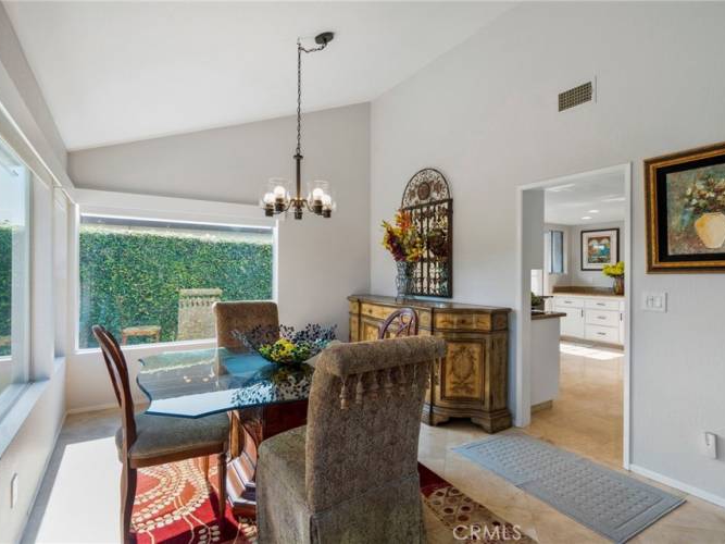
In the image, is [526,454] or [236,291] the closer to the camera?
[526,454]

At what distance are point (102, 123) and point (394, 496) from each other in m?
3.44

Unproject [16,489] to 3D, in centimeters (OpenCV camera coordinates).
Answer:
(-166, 104, 201)

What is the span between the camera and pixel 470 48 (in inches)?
153

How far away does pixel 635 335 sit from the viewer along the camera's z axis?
261 cm

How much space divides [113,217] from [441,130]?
11.1 feet

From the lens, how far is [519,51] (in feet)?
11.2

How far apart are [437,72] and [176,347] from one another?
13.2 feet

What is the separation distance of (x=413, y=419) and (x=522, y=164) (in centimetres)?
259

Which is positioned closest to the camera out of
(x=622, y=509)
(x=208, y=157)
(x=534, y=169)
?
(x=622, y=509)

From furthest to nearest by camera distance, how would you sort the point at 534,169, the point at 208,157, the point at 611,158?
the point at 208,157, the point at 534,169, the point at 611,158

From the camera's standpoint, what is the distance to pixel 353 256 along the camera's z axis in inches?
204

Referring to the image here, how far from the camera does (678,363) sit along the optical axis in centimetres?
239

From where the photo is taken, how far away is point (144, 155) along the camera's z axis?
13.1 feet

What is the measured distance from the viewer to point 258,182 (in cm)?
455

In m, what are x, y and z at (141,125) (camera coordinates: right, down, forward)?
(-1.91, -1.27, 3.57)

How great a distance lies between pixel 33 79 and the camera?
2.32 metres

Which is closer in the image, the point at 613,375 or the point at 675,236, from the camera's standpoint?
the point at 675,236

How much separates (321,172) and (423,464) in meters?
3.52

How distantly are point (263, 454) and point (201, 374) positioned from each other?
0.74 meters

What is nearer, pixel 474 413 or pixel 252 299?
pixel 474 413

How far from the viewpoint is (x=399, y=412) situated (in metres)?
1.57

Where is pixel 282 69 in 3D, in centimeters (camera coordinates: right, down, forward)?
(-67, -170, 338)
